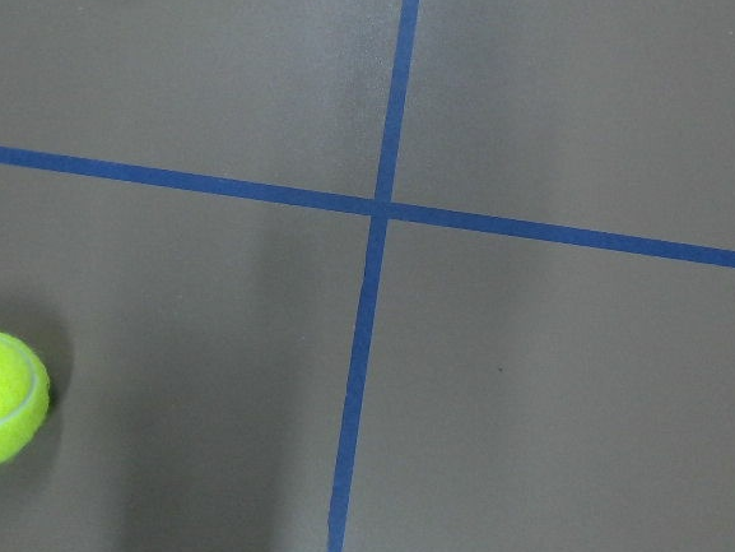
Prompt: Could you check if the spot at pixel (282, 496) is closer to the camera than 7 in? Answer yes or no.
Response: No.

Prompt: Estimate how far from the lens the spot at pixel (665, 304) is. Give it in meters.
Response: Around 0.352 m.

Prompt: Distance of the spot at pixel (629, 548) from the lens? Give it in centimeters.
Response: Around 33.8 cm.

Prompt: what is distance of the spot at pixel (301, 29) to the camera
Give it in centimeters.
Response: Around 35.9 cm.

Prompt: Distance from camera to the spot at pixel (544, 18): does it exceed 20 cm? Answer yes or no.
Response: Yes.

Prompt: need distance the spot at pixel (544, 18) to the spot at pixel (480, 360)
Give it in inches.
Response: Around 8.5 in.

